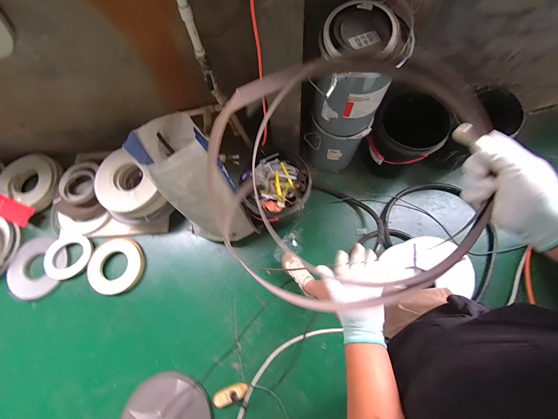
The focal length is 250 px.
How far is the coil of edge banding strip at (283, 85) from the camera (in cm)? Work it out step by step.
Edges: (209, 197), (493, 197)
Real span ≈ 40.6 cm
Apparent span = 493 - 209 = 284 px
Depth = focal length · real span / apparent span = 250 · 40.6 / 284 = 35.7 cm
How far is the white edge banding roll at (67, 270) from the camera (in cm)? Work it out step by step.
Edges: (44, 256), (90, 256)
Real span ≈ 27.0 cm
Apparent span = 90 - 44 = 46 px
Depth = focal length · real span / apparent span = 250 · 27.0 / 46 = 146.7 cm
